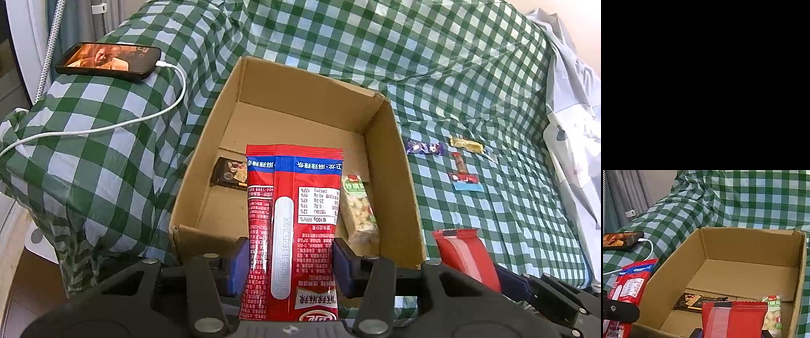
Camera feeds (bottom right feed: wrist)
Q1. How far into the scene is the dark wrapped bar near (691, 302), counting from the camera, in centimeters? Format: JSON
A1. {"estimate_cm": 46.4}

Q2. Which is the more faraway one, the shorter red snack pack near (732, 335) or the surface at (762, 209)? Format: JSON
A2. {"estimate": "surface at (762, 209)"}

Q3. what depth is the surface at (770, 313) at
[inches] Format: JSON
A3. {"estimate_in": 14.7}

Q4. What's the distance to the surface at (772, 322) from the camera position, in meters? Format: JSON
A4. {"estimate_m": 0.352}

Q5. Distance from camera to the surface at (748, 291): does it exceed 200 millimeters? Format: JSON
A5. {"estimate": true}

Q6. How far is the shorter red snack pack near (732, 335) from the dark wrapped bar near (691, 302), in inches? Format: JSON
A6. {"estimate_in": 13.6}

